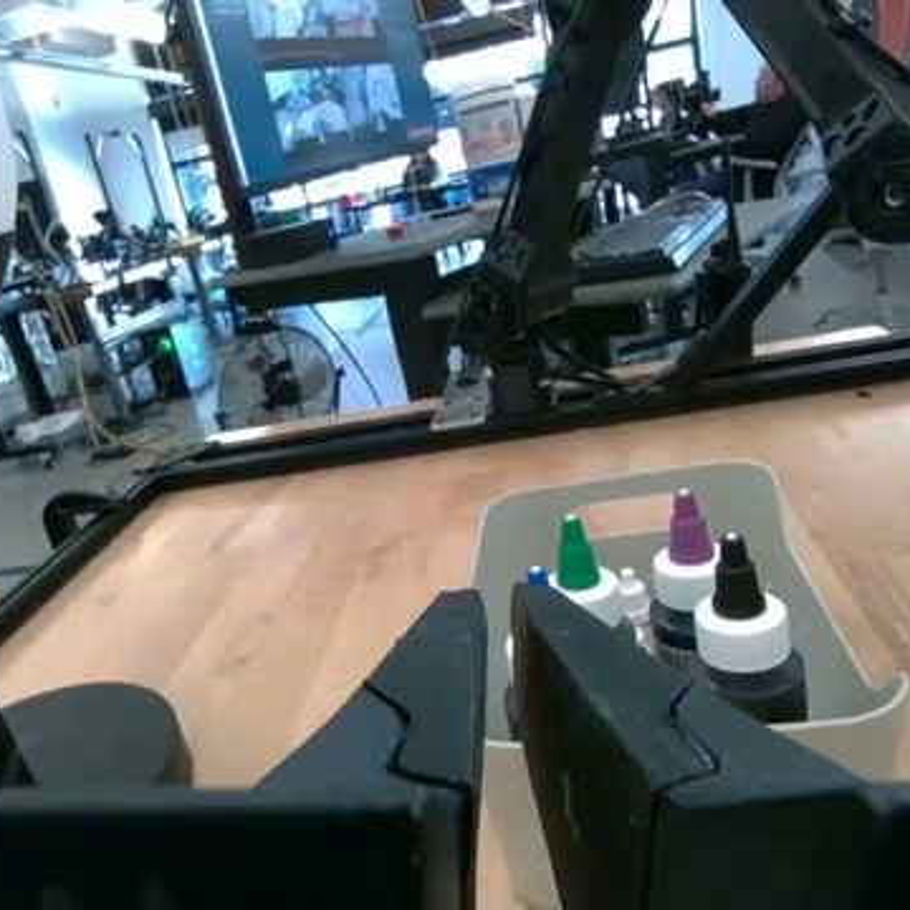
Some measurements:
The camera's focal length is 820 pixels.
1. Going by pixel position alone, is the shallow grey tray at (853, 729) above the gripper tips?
No.
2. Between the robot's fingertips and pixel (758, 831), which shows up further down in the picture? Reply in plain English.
Pixel (758, 831) is further down in the picture.
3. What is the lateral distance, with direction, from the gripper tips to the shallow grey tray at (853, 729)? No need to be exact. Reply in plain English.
Around 4 in to the right.
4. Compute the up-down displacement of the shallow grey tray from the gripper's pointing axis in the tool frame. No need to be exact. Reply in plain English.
It's 4 in down.
